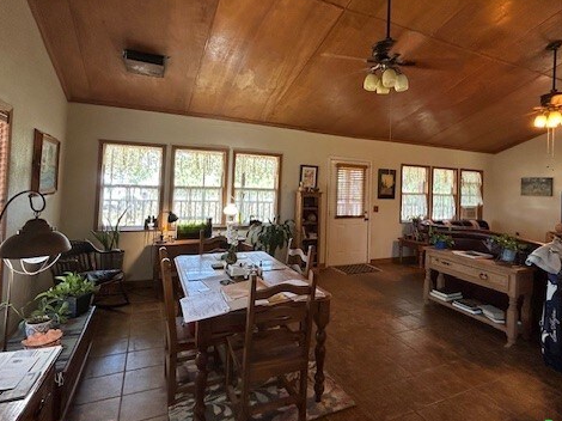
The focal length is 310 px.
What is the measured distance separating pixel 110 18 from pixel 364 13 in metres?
2.40

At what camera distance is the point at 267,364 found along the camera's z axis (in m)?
1.99

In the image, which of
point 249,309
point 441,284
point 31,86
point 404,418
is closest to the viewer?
point 249,309

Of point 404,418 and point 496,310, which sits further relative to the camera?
point 496,310

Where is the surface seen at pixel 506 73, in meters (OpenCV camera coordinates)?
(3.13, -1.90, 3.92)

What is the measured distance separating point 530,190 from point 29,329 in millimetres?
8742

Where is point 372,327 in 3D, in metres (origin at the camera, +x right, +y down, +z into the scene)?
(1.03, 1.27, 3.52)

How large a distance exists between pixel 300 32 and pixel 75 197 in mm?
3708

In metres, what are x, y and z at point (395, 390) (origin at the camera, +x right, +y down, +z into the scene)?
(0.89, 1.36, 2.46)

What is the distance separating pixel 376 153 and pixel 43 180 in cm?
536

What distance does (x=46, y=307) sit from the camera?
2.65 metres

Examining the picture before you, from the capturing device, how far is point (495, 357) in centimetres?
292

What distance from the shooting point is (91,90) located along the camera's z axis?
411cm

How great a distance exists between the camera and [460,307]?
352cm

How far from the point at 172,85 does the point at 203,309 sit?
124 inches

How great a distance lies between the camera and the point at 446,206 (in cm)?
709

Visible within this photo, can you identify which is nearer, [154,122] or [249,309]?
[249,309]

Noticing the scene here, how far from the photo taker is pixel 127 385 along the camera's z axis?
8.41ft

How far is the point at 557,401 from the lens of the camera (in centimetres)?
232

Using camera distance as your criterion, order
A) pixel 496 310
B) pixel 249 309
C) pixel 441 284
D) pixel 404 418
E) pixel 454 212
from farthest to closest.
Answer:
pixel 454 212 → pixel 441 284 → pixel 496 310 → pixel 404 418 → pixel 249 309

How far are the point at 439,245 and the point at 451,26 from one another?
2555 millimetres

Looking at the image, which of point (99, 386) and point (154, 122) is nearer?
point (99, 386)

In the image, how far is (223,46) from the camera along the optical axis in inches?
128
